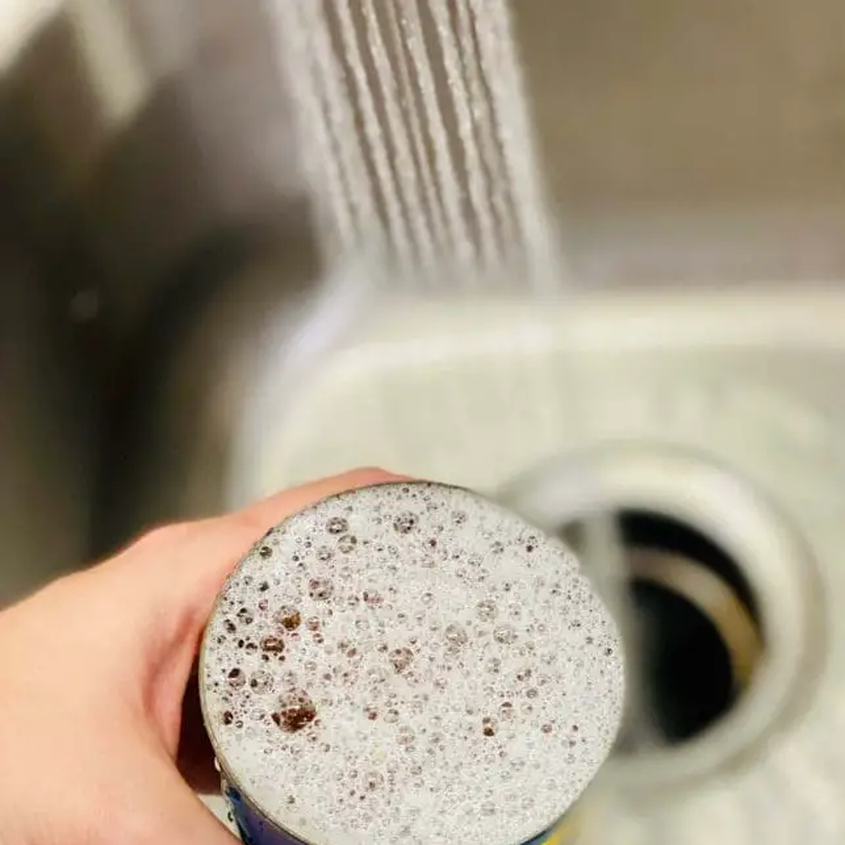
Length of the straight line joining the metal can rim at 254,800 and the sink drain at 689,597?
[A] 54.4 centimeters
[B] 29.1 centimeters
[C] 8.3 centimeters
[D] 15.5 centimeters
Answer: B
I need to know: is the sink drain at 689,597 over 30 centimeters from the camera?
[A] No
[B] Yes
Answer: B
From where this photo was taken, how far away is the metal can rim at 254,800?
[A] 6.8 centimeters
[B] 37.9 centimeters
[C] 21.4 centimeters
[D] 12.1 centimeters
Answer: B
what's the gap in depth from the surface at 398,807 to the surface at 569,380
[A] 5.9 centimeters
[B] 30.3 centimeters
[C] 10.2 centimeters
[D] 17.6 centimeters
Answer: B
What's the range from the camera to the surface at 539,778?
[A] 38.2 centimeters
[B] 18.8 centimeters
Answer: A
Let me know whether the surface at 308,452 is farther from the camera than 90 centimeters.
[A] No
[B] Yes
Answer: A
